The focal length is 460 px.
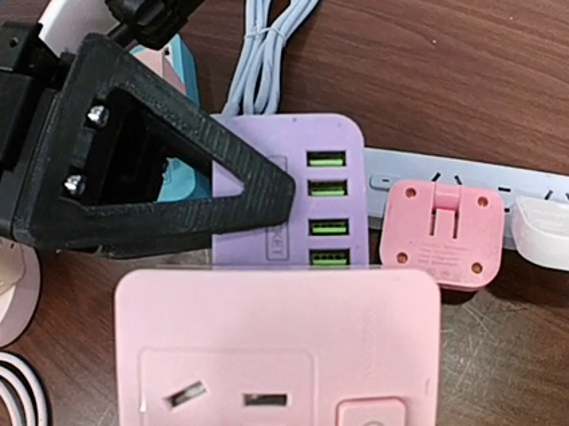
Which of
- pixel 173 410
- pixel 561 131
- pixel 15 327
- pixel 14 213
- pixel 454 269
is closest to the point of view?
pixel 173 410

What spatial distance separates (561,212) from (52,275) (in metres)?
0.35

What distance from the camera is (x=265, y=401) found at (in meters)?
0.07

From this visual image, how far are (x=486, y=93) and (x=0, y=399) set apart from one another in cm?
44.0

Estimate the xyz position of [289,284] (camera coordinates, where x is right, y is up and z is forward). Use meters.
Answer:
(0.001, -0.012, 0.076)

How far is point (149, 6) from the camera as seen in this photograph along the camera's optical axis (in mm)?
157

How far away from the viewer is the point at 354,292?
76 millimetres

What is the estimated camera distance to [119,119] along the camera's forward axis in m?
0.13

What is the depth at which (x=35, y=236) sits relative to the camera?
11.4 centimetres

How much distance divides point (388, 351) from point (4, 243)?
29.4 centimetres

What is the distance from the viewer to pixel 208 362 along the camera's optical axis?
0.07 metres

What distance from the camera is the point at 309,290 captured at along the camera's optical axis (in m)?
0.08

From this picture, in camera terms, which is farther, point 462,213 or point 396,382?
point 462,213

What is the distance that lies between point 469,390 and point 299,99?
23.1 centimetres

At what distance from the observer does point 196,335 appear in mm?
75

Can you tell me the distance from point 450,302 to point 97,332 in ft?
0.78

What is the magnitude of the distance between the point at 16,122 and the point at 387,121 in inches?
9.78

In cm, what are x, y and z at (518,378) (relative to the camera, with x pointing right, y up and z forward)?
(13.6, -9.5, 22.7)

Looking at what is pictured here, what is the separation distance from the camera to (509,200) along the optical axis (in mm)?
240

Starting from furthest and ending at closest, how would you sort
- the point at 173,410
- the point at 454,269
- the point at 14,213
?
the point at 454,269, the point at 14,213, the point at 173,410

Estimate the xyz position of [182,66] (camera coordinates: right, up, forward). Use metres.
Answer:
(-0.078, 0.113, 0.332)

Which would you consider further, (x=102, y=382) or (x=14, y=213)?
(x=102, y=382)

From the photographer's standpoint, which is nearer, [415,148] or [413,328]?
[413,328]
